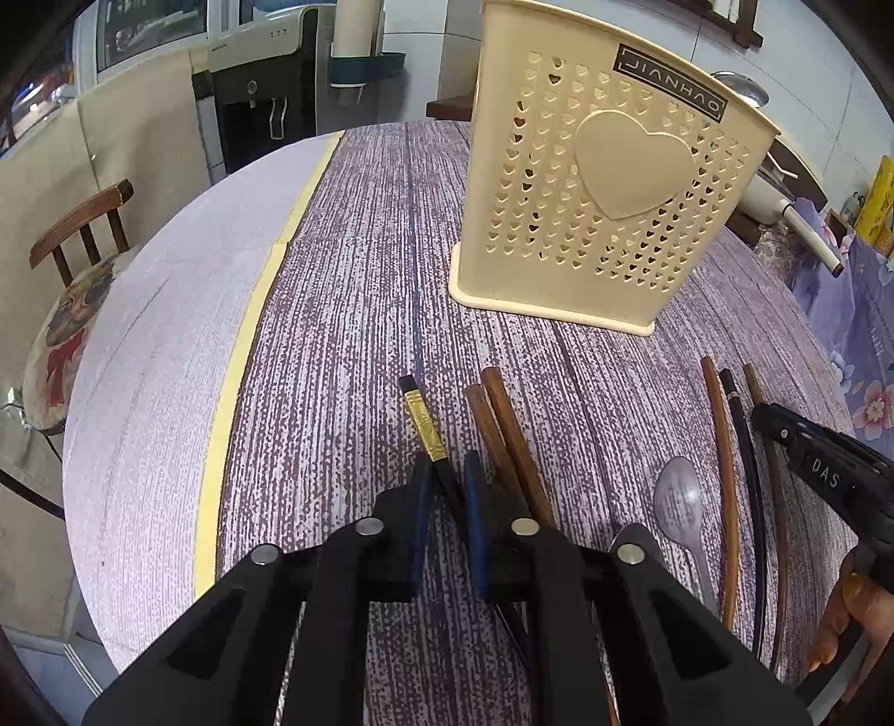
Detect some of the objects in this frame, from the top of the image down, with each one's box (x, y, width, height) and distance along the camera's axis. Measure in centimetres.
- cream plastic basket: [450, 0, 328, 335]; 10.9 cm
- brown wooden chopstick: [481, 366, 74, 161]; 13.4 cm
- brown wooden chopstick: [465, 384, 64, 132]; 14.4 cm
- metal spoon: [654, 457, 65, 159]; 11.5 cm
- metal spoon: [609, 522, 58, 48]; 10.2 cm

